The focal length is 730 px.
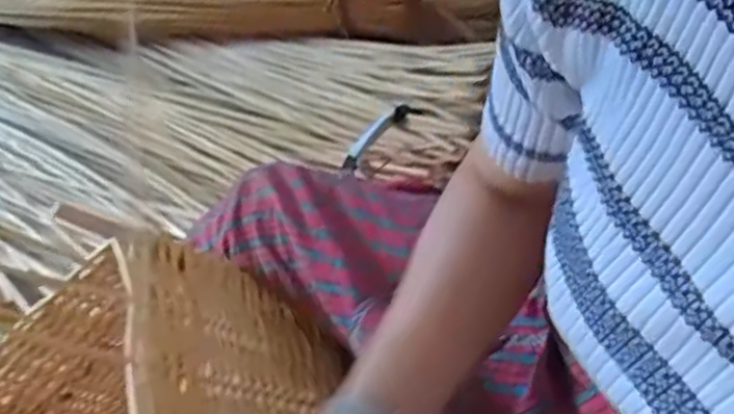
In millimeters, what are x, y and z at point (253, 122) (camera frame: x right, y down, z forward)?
(-183, -136, 1173)

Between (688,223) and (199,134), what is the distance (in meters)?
0.980

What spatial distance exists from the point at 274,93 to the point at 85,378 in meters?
0.579

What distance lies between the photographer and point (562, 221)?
33.5 cm

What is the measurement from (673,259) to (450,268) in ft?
0.709

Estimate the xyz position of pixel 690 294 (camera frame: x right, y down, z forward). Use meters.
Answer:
(0.118, 0.032, 0.267)

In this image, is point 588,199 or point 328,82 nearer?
point 588,199

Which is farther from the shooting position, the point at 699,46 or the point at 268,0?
the point at 268,0

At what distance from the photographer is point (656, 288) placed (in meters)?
0.282

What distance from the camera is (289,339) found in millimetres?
698

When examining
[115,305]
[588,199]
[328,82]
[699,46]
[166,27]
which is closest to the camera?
[699,46]

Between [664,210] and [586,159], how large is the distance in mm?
48

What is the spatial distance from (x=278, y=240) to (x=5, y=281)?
0.700 metres

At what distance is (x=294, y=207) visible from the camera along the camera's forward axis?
0.667 meters

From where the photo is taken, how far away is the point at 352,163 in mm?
1028

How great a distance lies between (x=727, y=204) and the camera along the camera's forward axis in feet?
0.810

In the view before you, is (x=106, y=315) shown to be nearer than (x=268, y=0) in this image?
Yes

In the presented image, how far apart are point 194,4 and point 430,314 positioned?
35.26 inches

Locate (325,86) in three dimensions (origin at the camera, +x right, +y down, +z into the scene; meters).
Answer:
(-0.065, -0.189, 1.152)

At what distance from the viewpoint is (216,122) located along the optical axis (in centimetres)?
117.7

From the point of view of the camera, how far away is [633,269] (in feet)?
0.957

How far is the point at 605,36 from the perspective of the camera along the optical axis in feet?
0.902

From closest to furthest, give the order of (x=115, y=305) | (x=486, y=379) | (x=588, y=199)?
1. (x=588, y=199)
2. (x=486, y=379)
3. (x=115, y=305)
